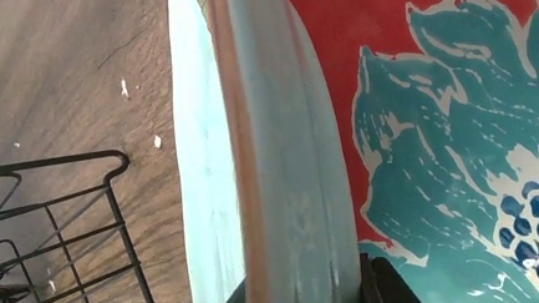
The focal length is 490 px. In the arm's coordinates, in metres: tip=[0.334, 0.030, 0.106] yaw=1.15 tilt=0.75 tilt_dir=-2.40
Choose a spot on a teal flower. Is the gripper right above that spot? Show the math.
Teal flower: at (517, 60)
Going straight down, the gripper lands at: (487, 185)
Error right in the picture ~ 0.008 m
Error up in the picture ~ 0.040 m
Picture right, in the arm's axes = (cos(yaw), sin(yaw)) = (cos(1.15), sin(1.15)) = (0.408, 0.913)
Picture up, in the arm's axes = (-sin(yaw), cos(yaw)) = (-0.913, 0.408)
Move = error right * picture right + error up * picture up = 0.008 * (0.408, 0.913) + 0.040 * (-0.913, 0.408) = (-0.033, 0.024) m
Target = tip + move = (0.334, 0.030) + (-0.033, 0.024) = (0.301, 0.054) m
Length of the move = sqrt((-0.033)**2 + 0.024**2) = 0.041 m
Lined up (within 0.02 m)? 0.041 >= 0.02, so no
